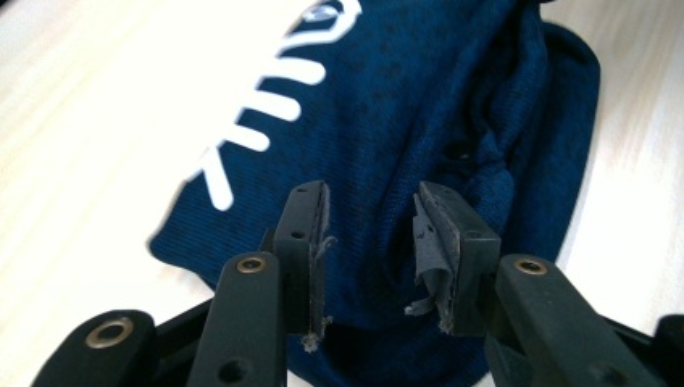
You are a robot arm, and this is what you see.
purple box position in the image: not found
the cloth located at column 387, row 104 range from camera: 15 centimeters
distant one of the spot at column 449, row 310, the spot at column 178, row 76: the spot at column 178, row 76
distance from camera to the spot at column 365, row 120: 15 centimeters
